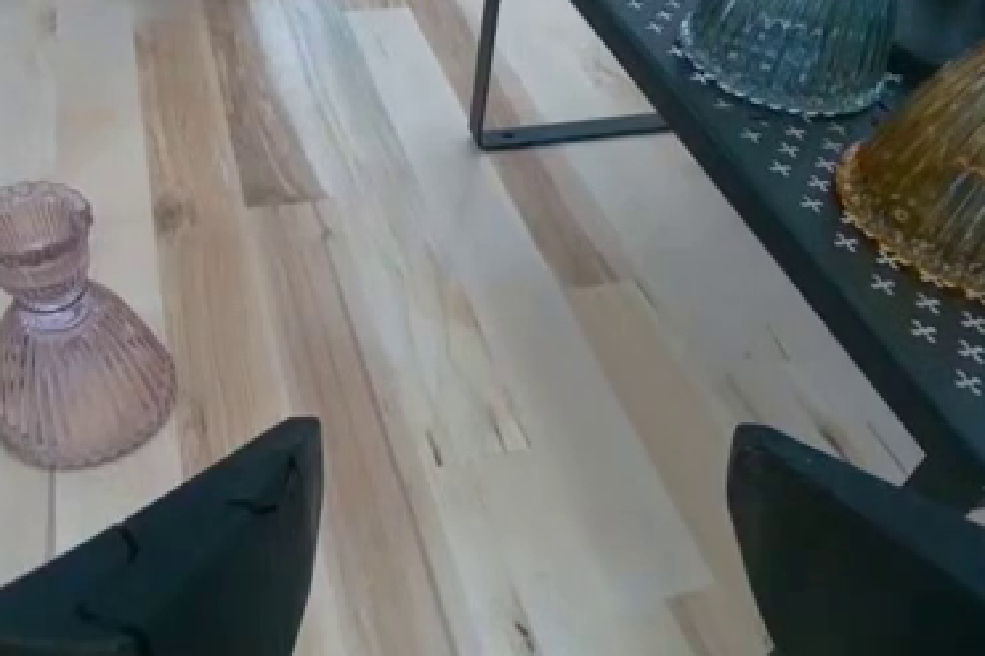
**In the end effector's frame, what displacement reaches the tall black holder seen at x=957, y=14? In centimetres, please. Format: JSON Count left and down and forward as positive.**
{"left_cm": -16.2, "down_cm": -4.7, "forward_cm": 21.4}

